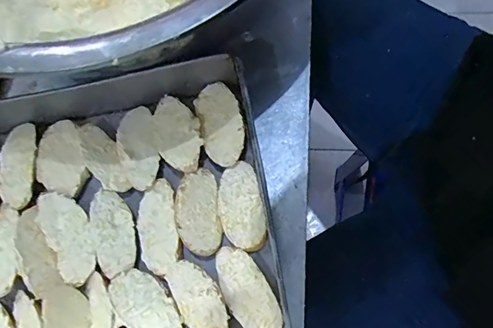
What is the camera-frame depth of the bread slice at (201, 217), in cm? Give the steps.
Edge pixels: (198, 169), (207, 256)
Actual span across the view ≈ 8.6 cm
Span in the image = √((207 − 198)² + (256 − 169)²) = 87 px
Focal length ≈ 410 px
Distance from the camera = focal length × actual span / span in the image = 410 × 8.6 / 87 = 40.5 cm
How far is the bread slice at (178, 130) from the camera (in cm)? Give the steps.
Edge pixels: (169, 96), (186, 173)
Actual span across the view ≈ 7.9 cm
Span in the image = √((186 − 169)² + (173 − 96)²) = 79 px
Distance from the camera = focal length × actual span / span in the image = 410 × 7.9 / 79 = 41.0 cm
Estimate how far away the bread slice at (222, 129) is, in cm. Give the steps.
Edge pixels: (210, 83), (231, 167)
Actual span across the view ≈ 8.7 cm
Span in the image = √((231 − 210)² + (167 − 83)²) = 87 px
Distance from the camera = focal length × actual span / span in the image = 410 × 8.7 / 87 = 41.0 cm
